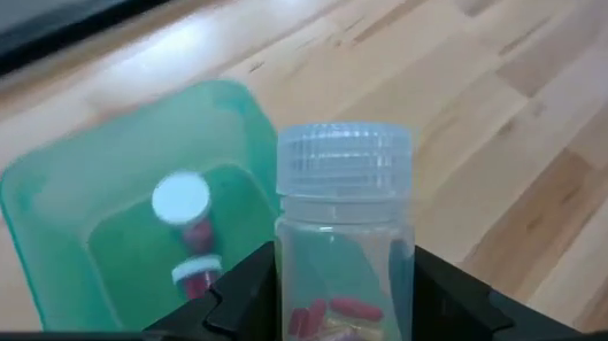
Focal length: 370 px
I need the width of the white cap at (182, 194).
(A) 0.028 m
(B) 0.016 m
(A) 0.028 m

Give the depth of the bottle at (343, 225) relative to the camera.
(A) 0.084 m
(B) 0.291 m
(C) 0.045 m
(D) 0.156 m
(A) 0.084 m

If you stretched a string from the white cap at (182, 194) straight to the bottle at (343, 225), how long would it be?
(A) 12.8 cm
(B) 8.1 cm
(A) 12.8 cm

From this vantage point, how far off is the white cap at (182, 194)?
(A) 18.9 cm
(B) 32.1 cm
(A) 18.9 cm

